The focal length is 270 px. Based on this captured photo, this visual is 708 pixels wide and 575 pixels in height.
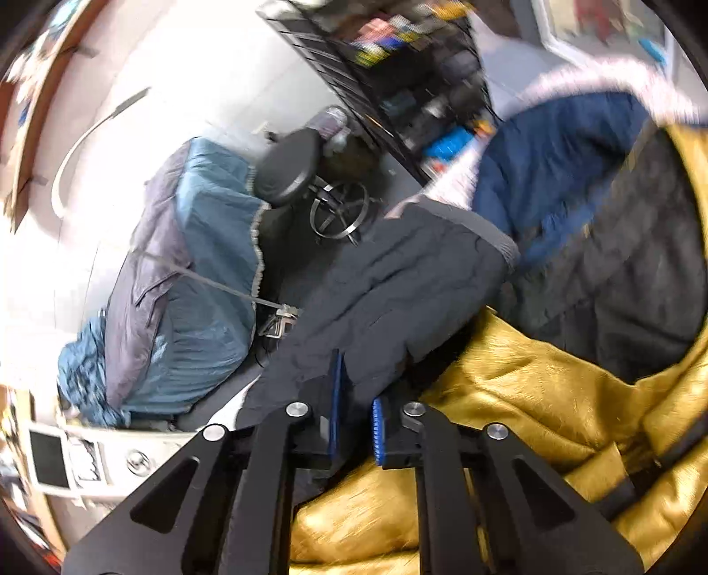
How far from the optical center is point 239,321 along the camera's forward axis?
0.910m

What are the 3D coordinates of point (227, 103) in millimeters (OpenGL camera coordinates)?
(-487, 711, -797)

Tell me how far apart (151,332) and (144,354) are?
0.218 m

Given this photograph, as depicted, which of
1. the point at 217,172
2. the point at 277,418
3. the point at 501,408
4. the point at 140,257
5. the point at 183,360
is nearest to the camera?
the point at 277,418

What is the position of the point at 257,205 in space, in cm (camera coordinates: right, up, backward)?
(-28.7, 24.4, -75.9)

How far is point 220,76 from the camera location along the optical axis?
0.684 meters

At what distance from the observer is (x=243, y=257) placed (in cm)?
77.2

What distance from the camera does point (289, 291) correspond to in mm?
1196

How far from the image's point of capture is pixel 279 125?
97.4cm

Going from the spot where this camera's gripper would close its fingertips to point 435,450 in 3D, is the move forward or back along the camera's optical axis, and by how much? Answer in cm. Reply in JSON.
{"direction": "back", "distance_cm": 7.2}

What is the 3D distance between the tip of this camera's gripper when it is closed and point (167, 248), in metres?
0.633

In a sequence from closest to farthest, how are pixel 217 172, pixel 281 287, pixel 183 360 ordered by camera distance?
pixel 217 172, pixel 183 360, pixel 281 287

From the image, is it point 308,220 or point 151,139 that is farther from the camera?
point 308,220

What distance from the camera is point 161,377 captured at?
1.001 metres

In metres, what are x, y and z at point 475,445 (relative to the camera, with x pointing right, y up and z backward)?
(0.034, -0.044, -0.062)

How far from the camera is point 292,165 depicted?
77.7 centimetres

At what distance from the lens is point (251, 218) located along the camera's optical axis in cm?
76.7

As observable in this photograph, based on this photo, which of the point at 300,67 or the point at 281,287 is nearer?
the point at 300,67

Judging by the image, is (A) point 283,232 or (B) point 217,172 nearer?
(B) point 217,172

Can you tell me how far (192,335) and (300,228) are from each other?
71.2cm

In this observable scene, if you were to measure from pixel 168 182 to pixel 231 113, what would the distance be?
1.469 feet

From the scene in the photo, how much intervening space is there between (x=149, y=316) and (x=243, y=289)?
314 millimetres

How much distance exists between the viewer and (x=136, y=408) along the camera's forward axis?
1.178 m

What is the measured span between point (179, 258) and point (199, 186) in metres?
0.198

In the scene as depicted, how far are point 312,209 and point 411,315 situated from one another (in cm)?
116.6

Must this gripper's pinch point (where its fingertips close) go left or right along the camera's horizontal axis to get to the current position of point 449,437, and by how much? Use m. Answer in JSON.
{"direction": "right", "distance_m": 0.024}

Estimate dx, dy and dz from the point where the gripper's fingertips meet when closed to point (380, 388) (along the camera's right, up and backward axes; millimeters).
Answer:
(8, 1, 37)
